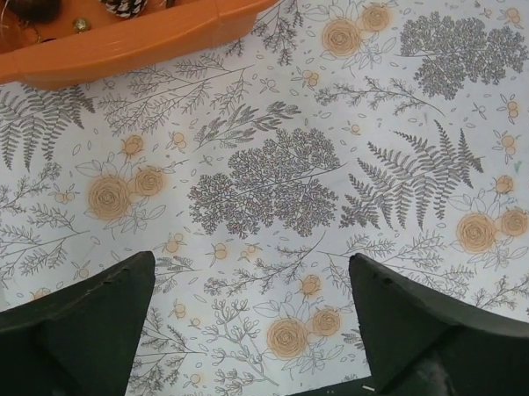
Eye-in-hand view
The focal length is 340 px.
Q1. Which way, right or left, is the wrong direction to pan the camera to centre the orange tray at pixel (119, 46)?
A1. right

Q2. On a centred gripper, which side is a bumper pad against the small gold ball at pixel (80, 24) least needed, right or left?
A2. right

Q3. Would the orange tray at pixel (119, 46) be cut away before the middle if you cropped the photo bit by bit from its right side?
A3. no

